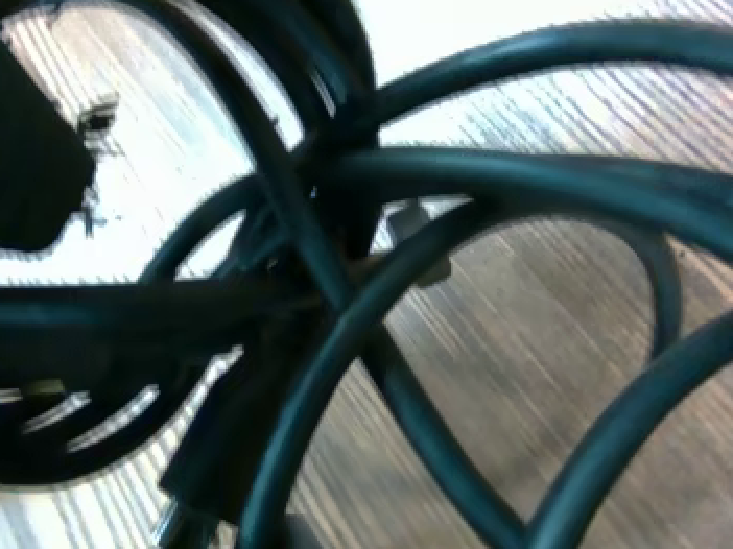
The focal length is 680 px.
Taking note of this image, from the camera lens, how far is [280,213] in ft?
0.33

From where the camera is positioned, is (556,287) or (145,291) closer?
(145,291)

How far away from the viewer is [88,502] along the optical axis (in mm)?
259

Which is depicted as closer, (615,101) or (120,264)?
(615,101)

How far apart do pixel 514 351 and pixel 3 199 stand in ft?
0.53

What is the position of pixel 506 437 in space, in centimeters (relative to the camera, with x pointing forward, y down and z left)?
(20.6, 4.8, -4.0)

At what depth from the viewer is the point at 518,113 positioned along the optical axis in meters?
0.22

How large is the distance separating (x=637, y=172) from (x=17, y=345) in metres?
0.08

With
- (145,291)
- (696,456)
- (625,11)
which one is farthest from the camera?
(625,11)

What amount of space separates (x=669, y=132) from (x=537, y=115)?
3.5 cm

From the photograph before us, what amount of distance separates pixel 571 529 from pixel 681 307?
134 mm

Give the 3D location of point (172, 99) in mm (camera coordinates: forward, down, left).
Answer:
(268, -71, 79)

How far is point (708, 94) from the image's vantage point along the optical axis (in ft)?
0.66

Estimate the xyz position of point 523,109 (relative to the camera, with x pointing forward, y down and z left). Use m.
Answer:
(0.217, -0.050, -0.046)

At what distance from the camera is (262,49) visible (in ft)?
0.34

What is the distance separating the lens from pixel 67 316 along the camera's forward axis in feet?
0.29

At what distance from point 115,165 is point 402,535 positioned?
0.18 metres

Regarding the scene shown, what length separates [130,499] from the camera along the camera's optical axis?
252 mm

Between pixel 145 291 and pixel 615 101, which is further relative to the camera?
pixel 615 101

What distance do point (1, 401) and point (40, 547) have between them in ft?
0.72

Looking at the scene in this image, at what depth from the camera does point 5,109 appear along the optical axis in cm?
7.2

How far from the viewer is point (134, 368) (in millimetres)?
97

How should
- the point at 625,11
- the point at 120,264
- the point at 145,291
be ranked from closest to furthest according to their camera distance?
the point at 145,291, the point at 625,11, the point at 120,264
